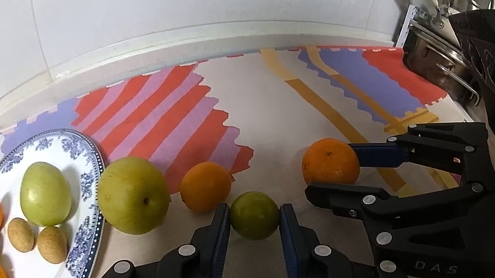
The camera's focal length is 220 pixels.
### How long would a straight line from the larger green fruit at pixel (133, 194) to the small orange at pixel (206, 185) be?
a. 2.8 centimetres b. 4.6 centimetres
b. 4.6 centimetres

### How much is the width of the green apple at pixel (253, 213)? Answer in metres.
0.026 metres

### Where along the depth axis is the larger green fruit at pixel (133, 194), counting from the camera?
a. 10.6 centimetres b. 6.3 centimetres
a. 10.6 centimetres

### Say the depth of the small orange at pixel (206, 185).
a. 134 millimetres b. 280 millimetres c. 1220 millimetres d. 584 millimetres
a. 134 millimetres

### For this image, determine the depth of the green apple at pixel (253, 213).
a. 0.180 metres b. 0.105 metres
b. 0.105 metres

